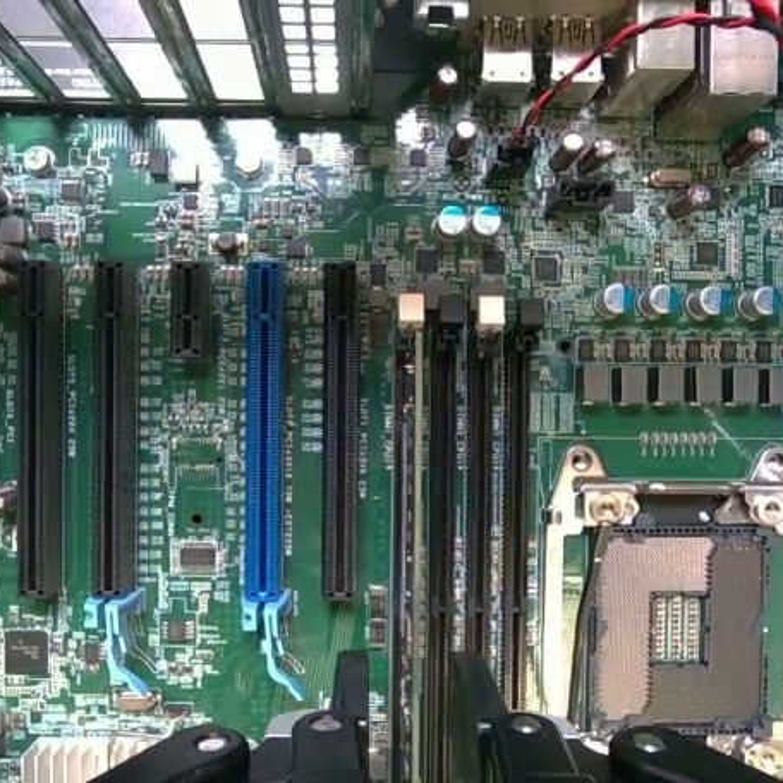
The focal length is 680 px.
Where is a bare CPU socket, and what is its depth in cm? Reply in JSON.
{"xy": [679, 619], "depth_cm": 18.9}
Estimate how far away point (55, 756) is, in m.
0.181
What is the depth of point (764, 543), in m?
0.189
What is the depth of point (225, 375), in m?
0.188
